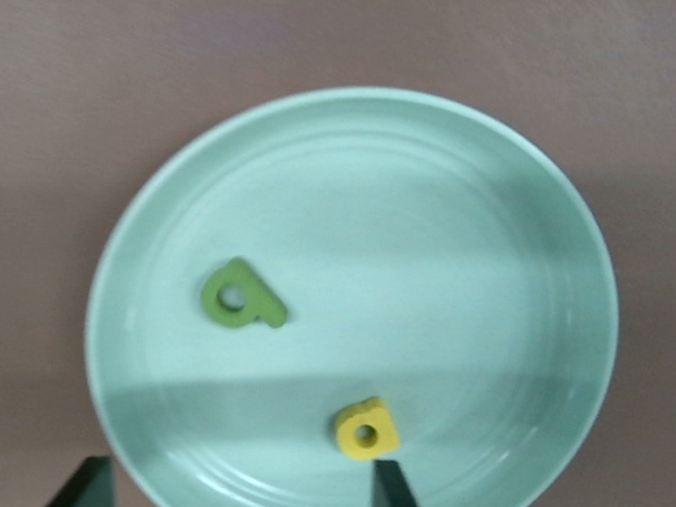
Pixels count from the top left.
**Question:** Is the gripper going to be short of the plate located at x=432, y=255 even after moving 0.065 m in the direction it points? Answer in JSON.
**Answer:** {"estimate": false}

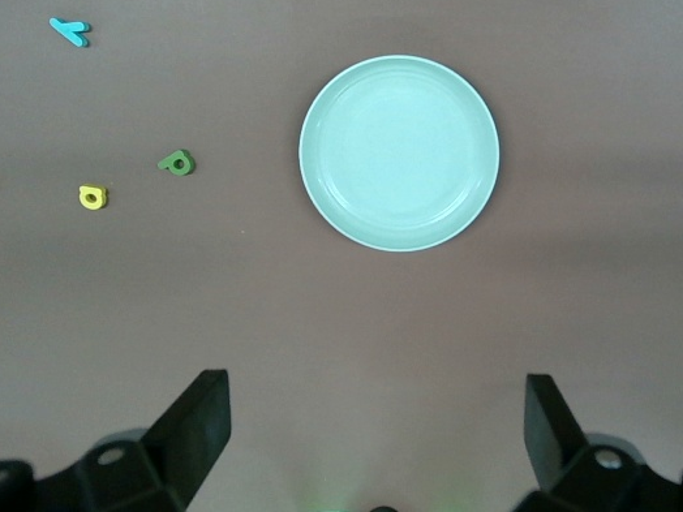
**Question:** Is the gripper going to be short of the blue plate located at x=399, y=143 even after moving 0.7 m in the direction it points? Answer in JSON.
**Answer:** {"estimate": false}

